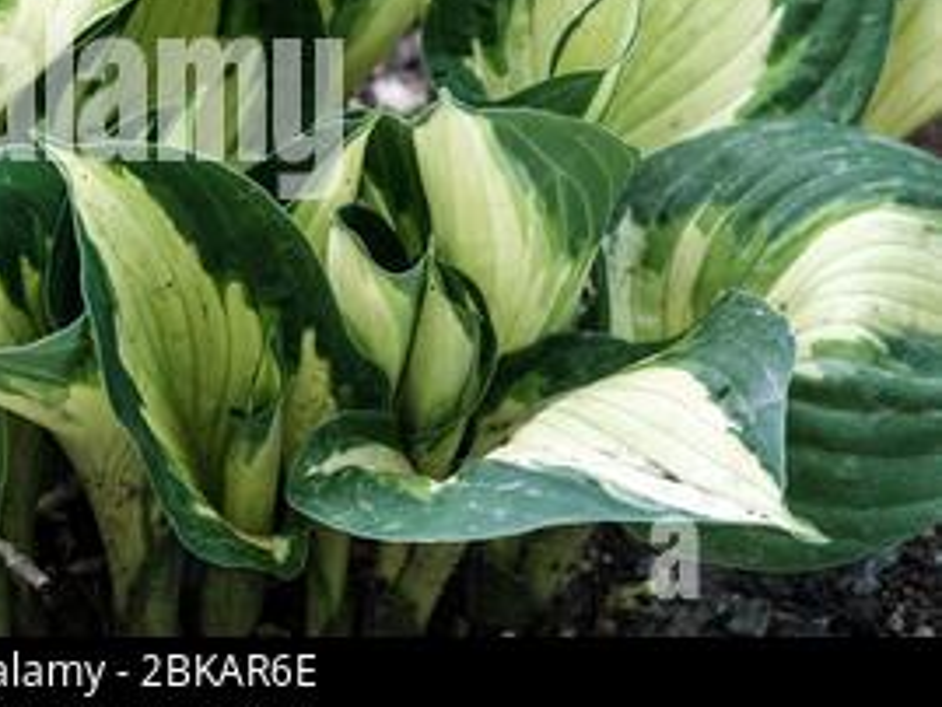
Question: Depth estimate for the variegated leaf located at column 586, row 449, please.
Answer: 0.813 meters

